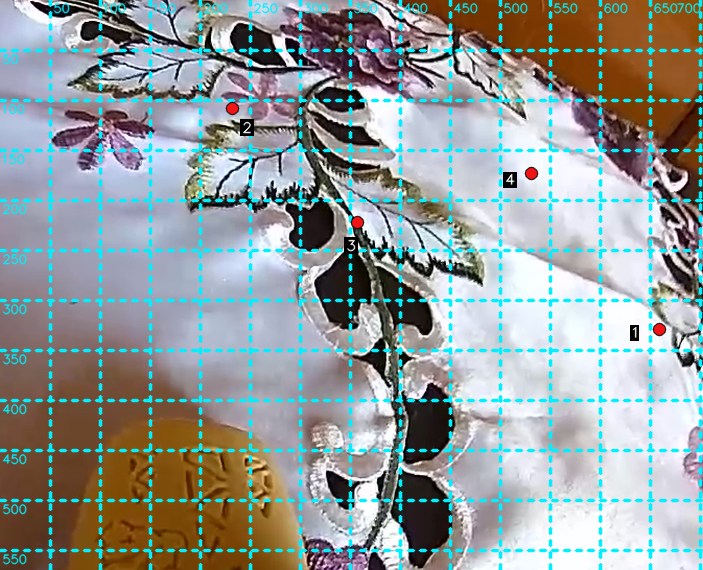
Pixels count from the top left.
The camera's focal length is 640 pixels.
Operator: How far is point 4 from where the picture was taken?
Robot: 25.6 centimetres
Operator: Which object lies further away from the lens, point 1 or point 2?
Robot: point 1
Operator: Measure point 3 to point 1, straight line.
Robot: 13.2 centimetres
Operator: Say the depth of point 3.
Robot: 19.6 centimetres
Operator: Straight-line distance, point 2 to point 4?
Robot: 12.3 centimetres
